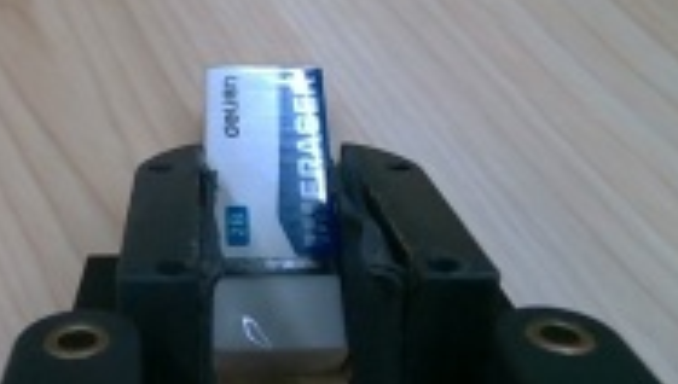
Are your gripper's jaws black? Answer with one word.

Yes

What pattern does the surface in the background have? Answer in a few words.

Light wood grain

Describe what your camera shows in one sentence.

A white and blue wrapped eraser sits between the two black jaws of a gripper, above a light wood-grain surface.

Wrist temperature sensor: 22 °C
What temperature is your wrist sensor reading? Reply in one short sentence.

My wrist temperature sensor reads 22 °C.

By what amount is pixel (476,211) deeper than the small white eraser at (270,157) (metres)?

About 0.033 m

